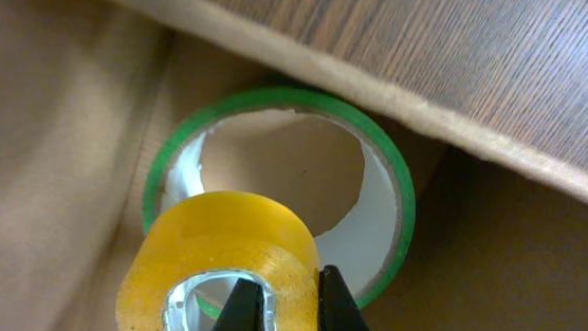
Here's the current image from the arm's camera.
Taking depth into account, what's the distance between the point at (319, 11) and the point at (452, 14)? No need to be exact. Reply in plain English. The point at (452, 14) lies at a distance from the point at (319, 11) of about 2 inches.
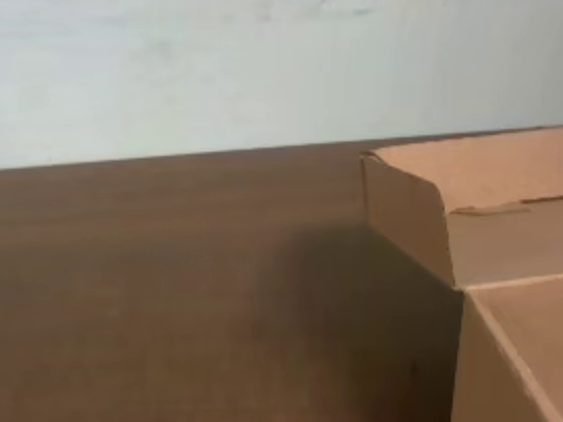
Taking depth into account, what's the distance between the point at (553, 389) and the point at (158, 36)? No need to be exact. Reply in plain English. The point at (158, 36) lies at a distance from the point at (553, 389) of about 17 inches.
